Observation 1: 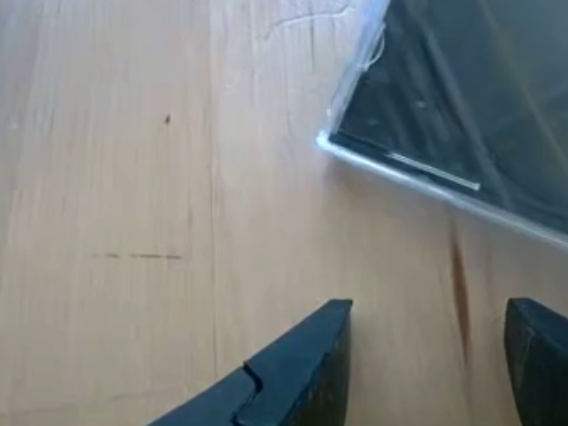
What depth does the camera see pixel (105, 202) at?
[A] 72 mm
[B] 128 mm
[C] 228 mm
B

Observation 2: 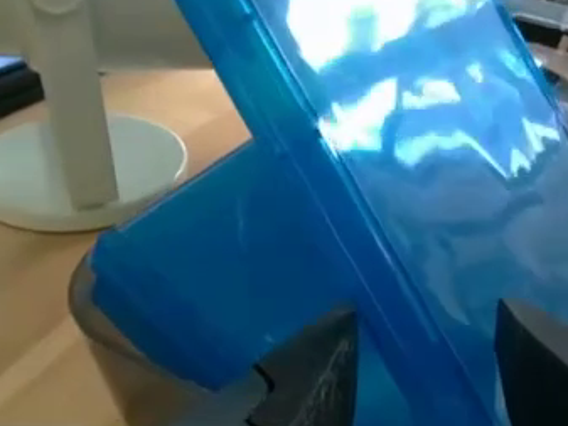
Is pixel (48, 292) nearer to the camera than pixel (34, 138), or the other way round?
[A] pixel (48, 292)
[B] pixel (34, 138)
A

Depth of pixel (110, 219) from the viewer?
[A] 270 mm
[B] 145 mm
A

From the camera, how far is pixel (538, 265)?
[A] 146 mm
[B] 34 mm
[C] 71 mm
A

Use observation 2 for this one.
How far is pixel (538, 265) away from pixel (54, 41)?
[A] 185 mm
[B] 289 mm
A

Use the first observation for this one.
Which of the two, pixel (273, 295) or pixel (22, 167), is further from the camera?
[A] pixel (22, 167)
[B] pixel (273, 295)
A

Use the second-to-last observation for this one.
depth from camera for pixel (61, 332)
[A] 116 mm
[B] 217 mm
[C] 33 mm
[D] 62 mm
A

